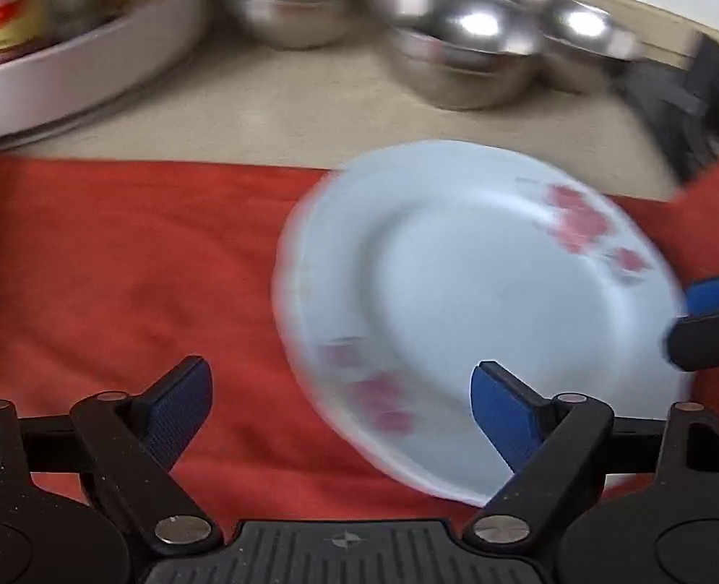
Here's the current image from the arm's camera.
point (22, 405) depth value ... 181 millimeters
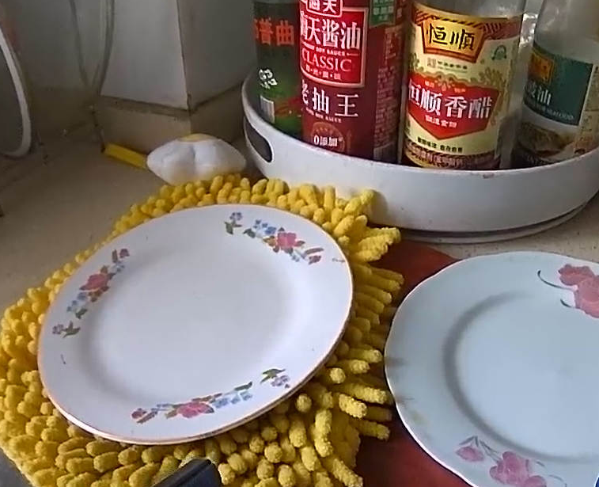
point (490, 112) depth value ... 332 millimeters
